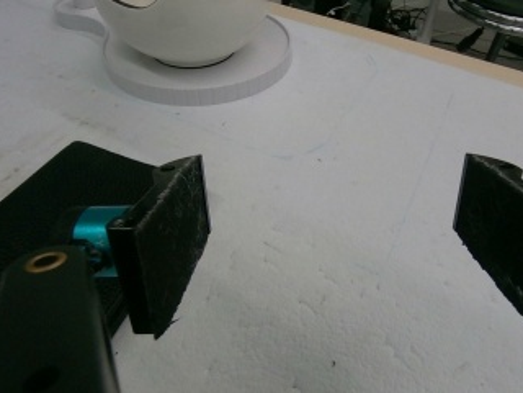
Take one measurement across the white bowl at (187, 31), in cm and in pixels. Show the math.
True size ~ 10.3 cm
Opposite edges: (115, 33), (254, 33)
Apparent size = 254 - 115 = 139 px
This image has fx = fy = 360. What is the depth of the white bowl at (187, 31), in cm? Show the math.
Depth = focal length * true size / apparent size = 360 * 10.3 / 139 = 26.7 cm
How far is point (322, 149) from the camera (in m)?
0.25
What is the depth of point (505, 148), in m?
0.27
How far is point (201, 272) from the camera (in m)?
0.19
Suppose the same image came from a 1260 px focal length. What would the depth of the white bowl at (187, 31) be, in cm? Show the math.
Depth = focal length * true size / apparent size = 1260 * 10.3 / 139 = 93.4 cm
